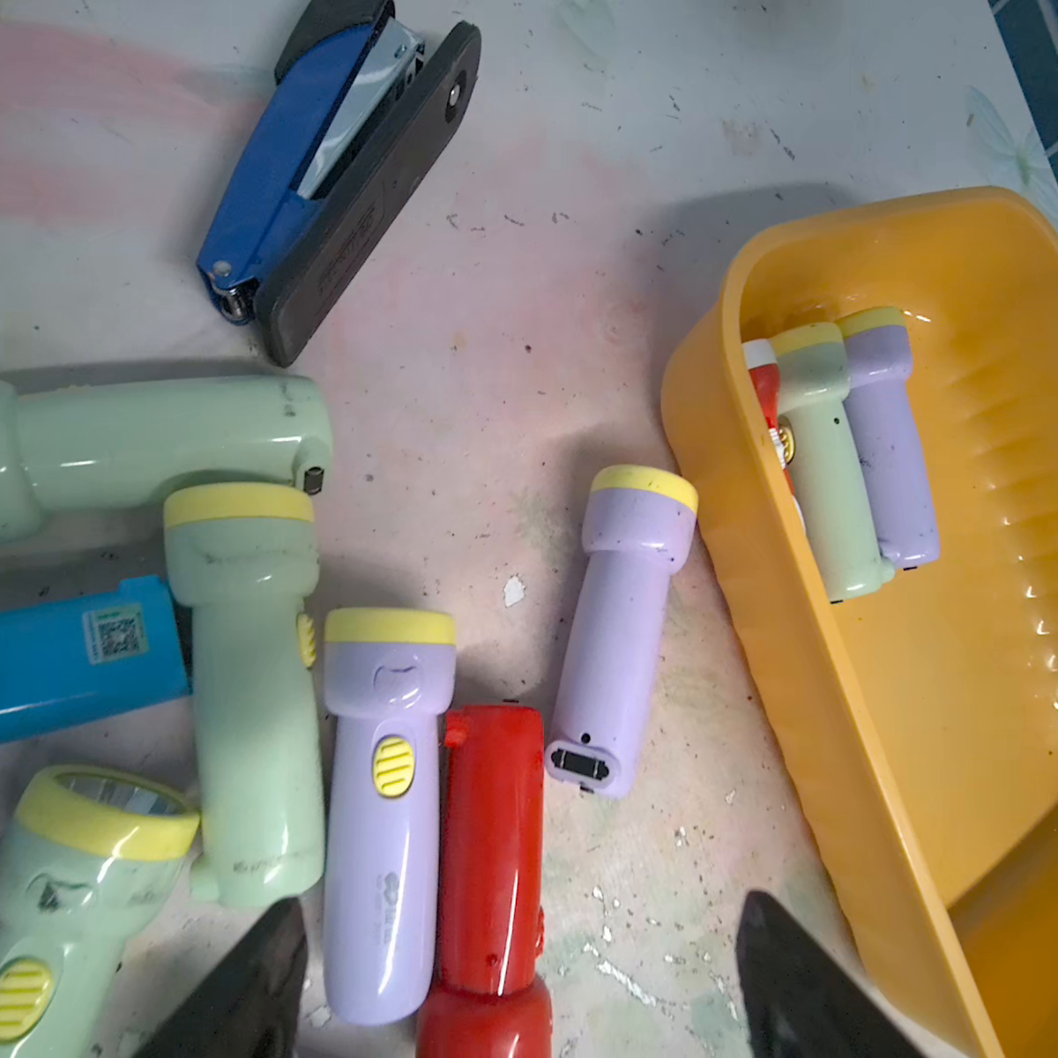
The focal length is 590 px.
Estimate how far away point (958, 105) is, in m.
0.425
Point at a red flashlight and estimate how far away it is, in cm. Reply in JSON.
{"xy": [484, 1016], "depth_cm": 19.0}
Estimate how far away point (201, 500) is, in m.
0.176
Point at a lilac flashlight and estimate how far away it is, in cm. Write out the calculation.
Location: (637, 526)
Edges: (574, 620), (660, 639)
Size in pixels = sqrt((660 - 574)^2 + (639 - 620)^2) = 88 px
Real size: about 3.4 cm
Depth = focal length * real size / size in pixels = 590 * 3.4 / 88 = 22.8 cm
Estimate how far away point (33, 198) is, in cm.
21.0
